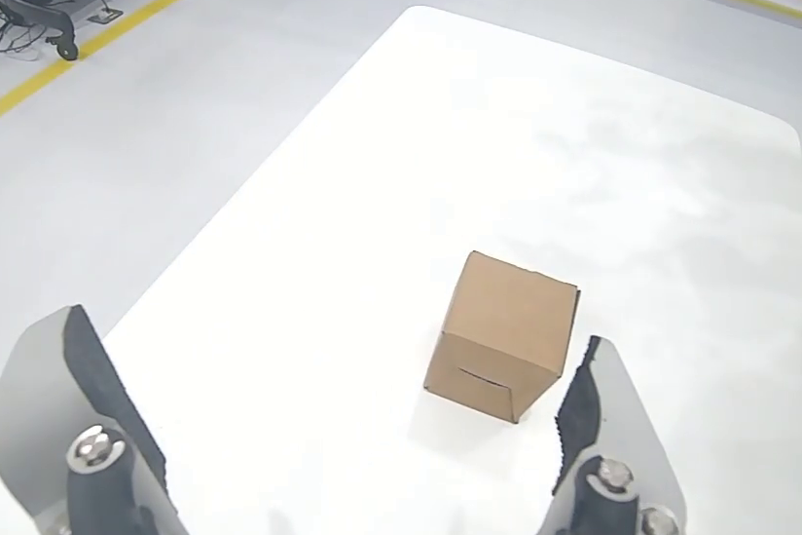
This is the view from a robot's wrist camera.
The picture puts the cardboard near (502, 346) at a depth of 30.3 cm.
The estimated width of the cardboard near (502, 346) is 8.2 cm.
